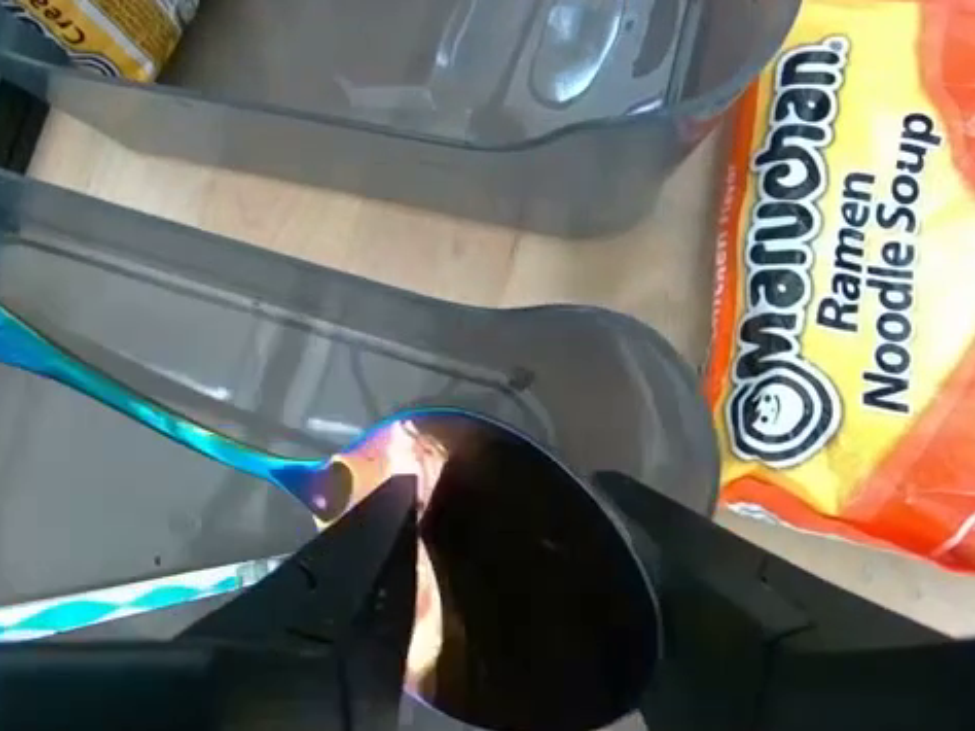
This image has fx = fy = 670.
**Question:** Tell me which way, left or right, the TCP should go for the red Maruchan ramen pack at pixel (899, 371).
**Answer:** That's right.

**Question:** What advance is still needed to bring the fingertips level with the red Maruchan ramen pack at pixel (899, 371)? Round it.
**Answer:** 1 in forward.

